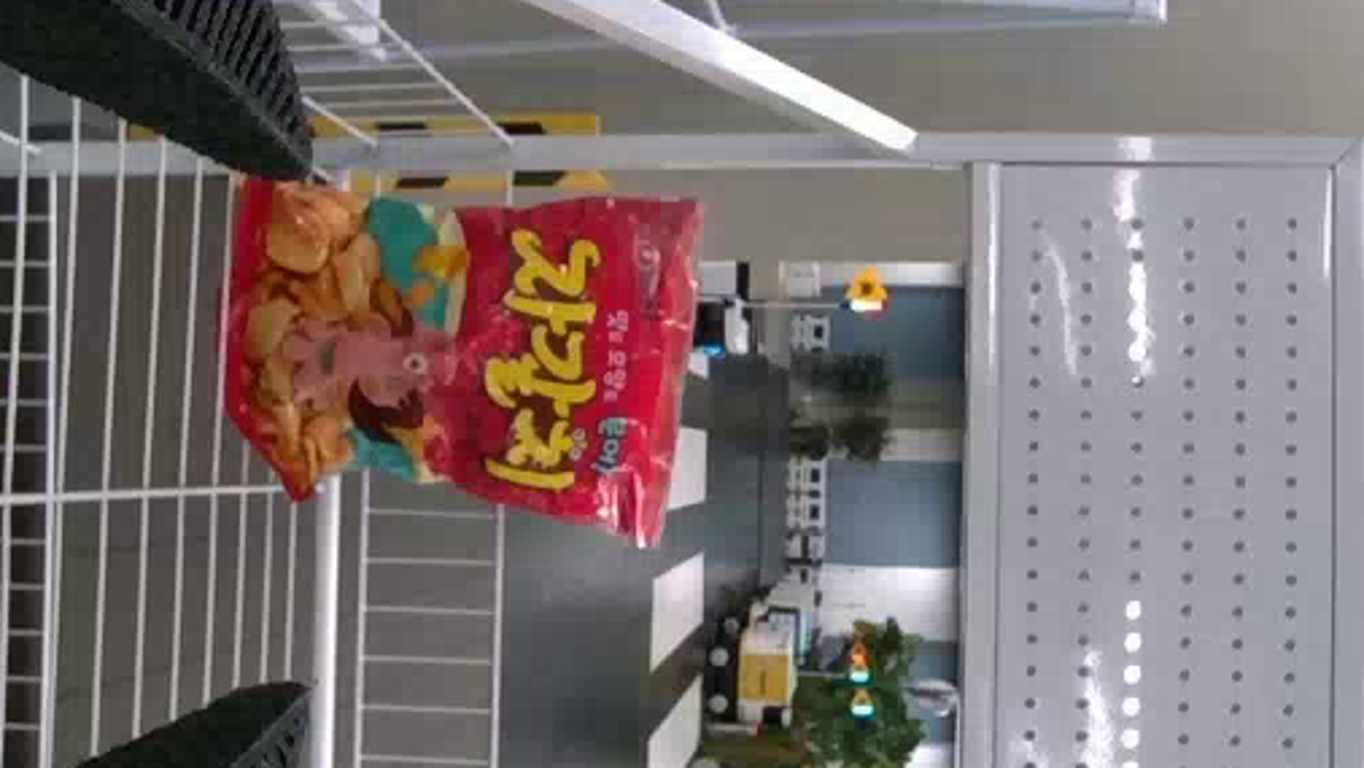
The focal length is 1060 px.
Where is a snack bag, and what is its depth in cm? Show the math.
Pixel: (494, 351)
Endpoints: (227, 319), (682, 375)
Size in the image = √((682 − 227)² + (375 − 319)²) = 458 px
True size ≈ 21.5 cm
Depth = focal length × true size / size in the image = 1060 × 21.5 / 458 = 49.8 cm
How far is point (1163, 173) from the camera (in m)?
0.530
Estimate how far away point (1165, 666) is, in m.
0.523
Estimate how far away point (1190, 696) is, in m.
0.522
